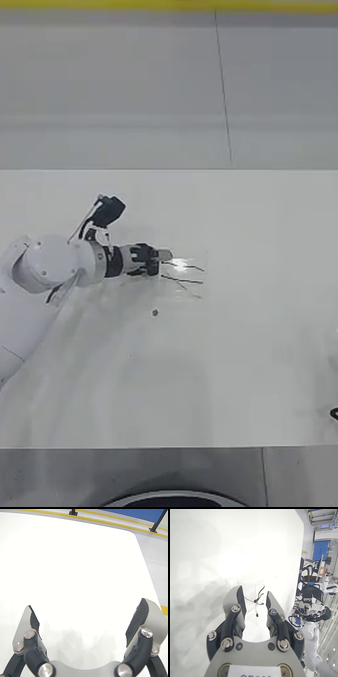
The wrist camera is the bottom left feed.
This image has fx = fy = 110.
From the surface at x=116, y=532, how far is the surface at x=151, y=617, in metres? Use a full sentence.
The estimated distance from the surface at x=151, y=617 to the surface at x=116, y=532 is 0.414 metres.
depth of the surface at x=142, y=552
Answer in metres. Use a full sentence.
The surface at x=142, y=552 lies at roughly 1.514 metres from the camera.
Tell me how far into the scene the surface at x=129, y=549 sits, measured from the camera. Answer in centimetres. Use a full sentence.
The distance from the camera to the surface at x=129, y=549 is 34.4 centimetres.
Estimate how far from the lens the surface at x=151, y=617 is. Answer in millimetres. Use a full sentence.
The surface at x=151, y=617 appears at a camera distance of 76 millimetres.
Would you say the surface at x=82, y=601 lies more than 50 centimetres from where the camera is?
Nope.
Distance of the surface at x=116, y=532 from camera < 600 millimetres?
Yep.
